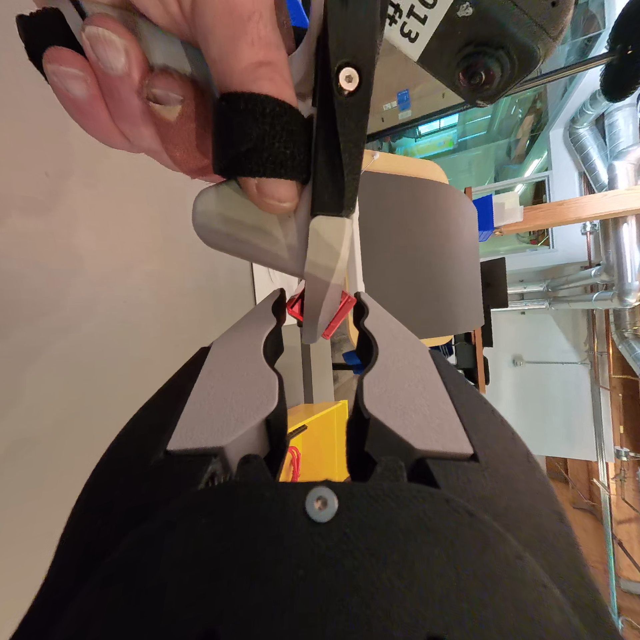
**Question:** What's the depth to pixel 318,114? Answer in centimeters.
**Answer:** 8.5cm

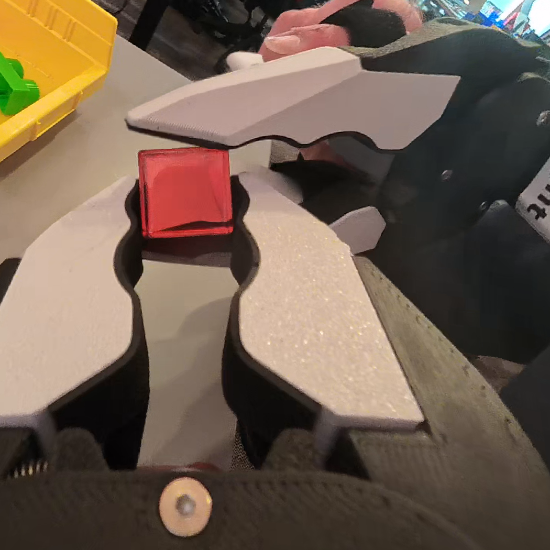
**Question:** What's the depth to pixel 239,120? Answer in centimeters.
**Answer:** 10.6cm

